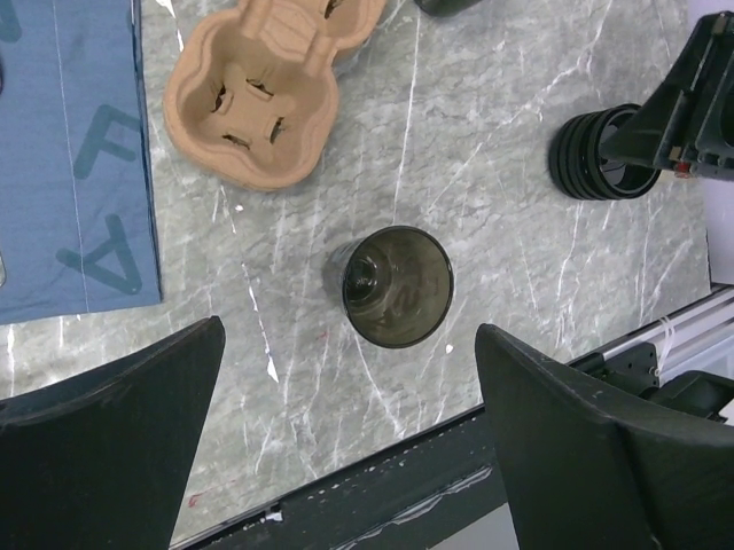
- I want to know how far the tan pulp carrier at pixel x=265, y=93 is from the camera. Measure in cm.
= 33.7
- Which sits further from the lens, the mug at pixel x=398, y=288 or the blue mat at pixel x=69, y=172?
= mug
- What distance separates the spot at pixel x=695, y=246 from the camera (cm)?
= 59.7
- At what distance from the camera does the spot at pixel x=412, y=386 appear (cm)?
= 44.4
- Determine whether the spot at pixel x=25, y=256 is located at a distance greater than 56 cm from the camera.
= nope
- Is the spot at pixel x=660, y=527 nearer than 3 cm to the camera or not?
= nope
